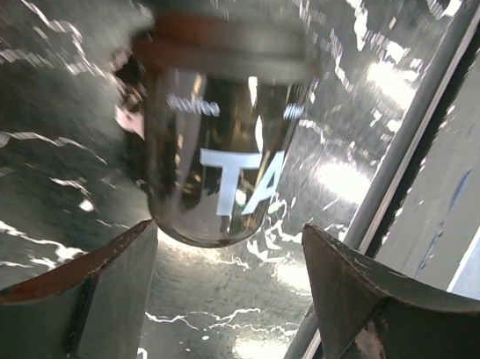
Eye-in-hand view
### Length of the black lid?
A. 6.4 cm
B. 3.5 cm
A.

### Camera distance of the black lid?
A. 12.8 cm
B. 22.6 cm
A.

